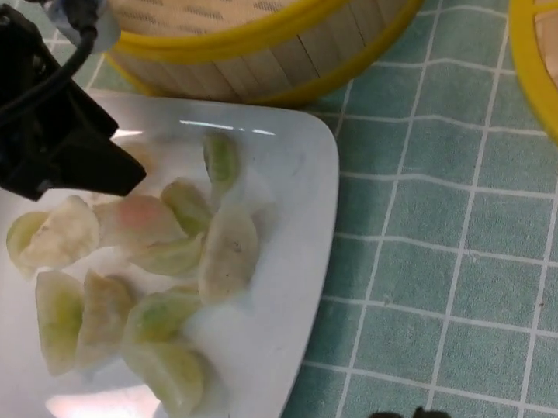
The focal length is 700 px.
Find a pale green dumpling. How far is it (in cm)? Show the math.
Position in the image: (57, 286)
Edge pixels: (58, 270), (63, 373)
Apparent span = sqrt((63 - 58)^2 + (373 - 270)^2) = 103 px
Real span ≈ 6.6 cm
Depth = focal length * real span / apparent span = 700 * 6.6 / 103 = 44.9 cm
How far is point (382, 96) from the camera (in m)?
0.447
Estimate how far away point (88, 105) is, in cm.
41.6
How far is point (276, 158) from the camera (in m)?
0.442
